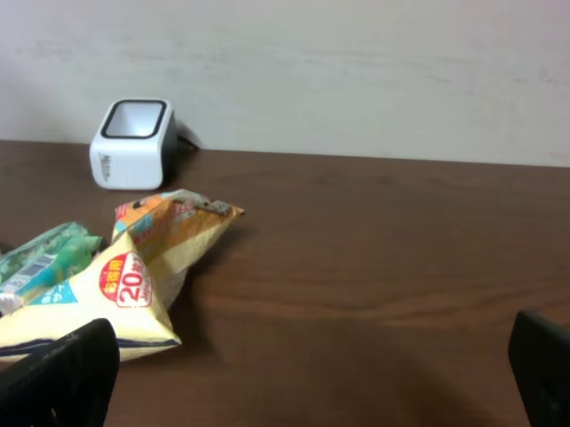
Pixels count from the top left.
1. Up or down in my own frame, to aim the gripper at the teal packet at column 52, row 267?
Down.
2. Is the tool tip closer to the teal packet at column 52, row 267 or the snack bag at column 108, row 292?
The snack bag.
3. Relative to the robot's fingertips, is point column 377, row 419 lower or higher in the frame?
Lower.
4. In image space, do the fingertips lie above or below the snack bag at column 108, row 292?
Below.
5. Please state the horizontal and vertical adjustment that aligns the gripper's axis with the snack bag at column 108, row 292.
Left 11.9 cm / down 6.8 cm.
